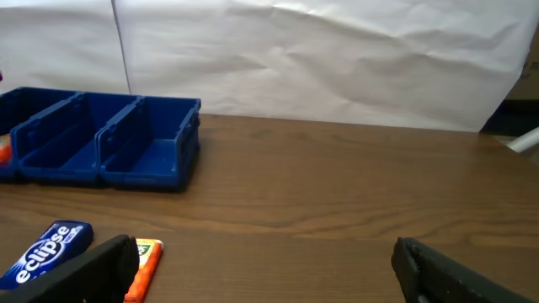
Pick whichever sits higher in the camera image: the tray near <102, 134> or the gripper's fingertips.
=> the tray near <102, 134>
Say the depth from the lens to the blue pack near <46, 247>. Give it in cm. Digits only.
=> 25.7
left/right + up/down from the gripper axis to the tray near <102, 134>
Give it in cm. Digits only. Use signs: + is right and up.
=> [-21.3, -6.7]
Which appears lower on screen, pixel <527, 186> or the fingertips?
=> the fingertips
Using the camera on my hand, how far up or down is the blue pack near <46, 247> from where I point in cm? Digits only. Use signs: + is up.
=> -12.5
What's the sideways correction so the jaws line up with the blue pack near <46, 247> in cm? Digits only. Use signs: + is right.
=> -21.0
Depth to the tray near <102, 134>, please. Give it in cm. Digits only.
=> 34.4
